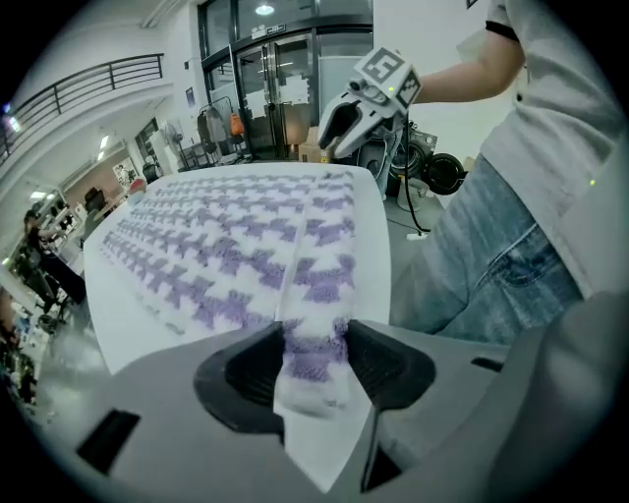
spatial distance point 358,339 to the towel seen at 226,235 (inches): 6
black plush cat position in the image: not in this picture
